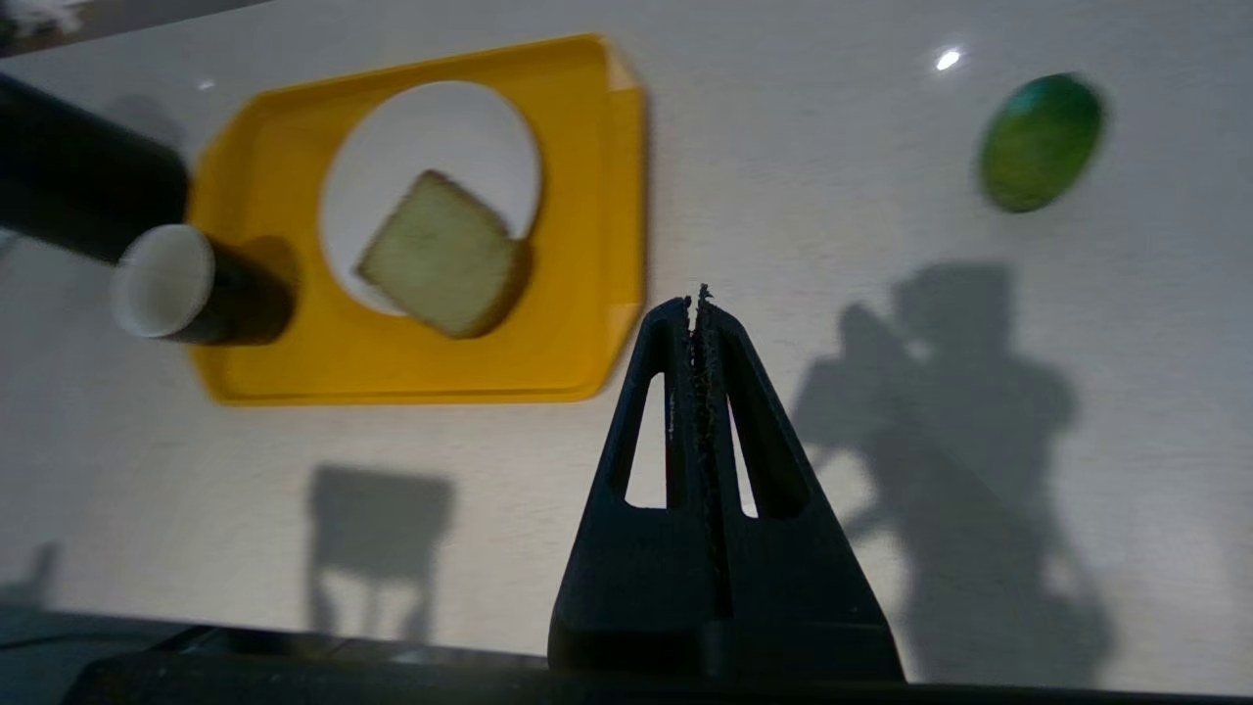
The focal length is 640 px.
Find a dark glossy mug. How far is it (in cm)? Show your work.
Location: (219, 316)
Opposite edges: (196, 343), (209, 240)
Apparent size = √((209 − 196)² + (343 − 240)²) = 104 px
Actual size ≈ 8.1 cm
Distance = focal length × actual size ÷ apparent size = 640 × 8.1 ÷ 104 = 49.8 cm
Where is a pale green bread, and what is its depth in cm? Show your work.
Location: (445, 262)
Opposite edges: (410, 314), (490, 209)
Apparent size = √((490 − 410)² + (314 − 209)²) = 132 px
Actual size ≈ 10.1 cm
Distance = focal length × actual size ÷ apparent size = 640 × 10.1 ÷ 132 = 49.0 cm
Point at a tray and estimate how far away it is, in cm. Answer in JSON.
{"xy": [354, 355], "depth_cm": 53.7}
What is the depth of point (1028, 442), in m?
0.396
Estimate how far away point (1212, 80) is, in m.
0.403
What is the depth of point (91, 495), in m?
0.597
